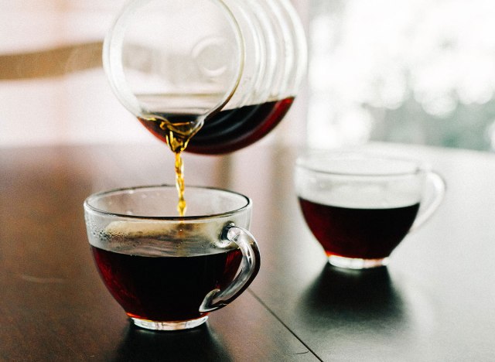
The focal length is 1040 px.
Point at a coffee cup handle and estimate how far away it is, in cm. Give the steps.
Pixel: (242, 274)
Endpoints: (217, 309), (250, 233)
Size in the image = √((250 − 217)² + (309 − 233)²) = 83 px
True size ≈ 4.6 cm
Distance = focal length × true size / size in the image = 1040 × 4.6 / 83 = 57.6 cm
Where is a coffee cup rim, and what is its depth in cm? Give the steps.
Pixel: (164, 217)
Endpoints: (83, 203), (250, 205)
Size in the image = √((250 − 83)² + (205 − 203)²) = 167 px
True size ≈ 9.7 cm
Distance = focal length × true size / size in the image = 1040 × 9.7 / 167 = 60.4 cm
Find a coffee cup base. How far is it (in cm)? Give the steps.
Pixel: (169, 324)
Endpoints: (134, 323), (207, 319)
Size in the image = √((207 − 134)² + (323 − 319)²) = 73 px
True size ≈ 4.2 cm
Distance = focal length × true size / size in the image = 1040 × 4.2 / 73 = 59.8 cm
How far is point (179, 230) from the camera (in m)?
0.573
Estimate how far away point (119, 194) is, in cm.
63.8
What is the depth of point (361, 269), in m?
0.712
